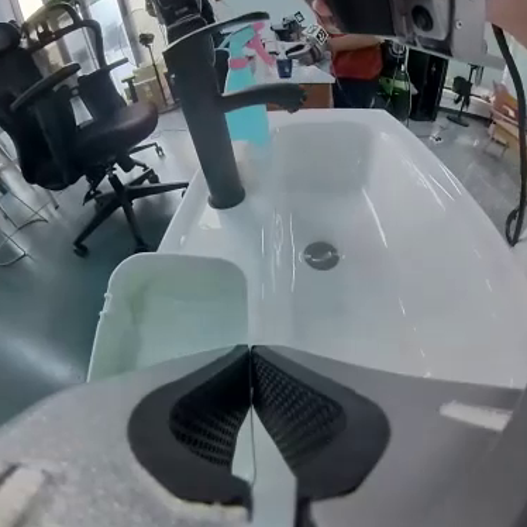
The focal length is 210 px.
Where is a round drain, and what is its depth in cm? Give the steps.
Pixel: (319, 254)
Edges: (303, 255), (338, 255)
Size in the image = 338 - 303 = 35 px
True size: about 6.0 cm
Distance from the camera = focal length * true size / size in the image = 210 * 6.0 / 35 = 36.0 cm
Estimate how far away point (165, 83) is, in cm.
255.2
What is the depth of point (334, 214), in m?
0.393
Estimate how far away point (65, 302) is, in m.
0.782
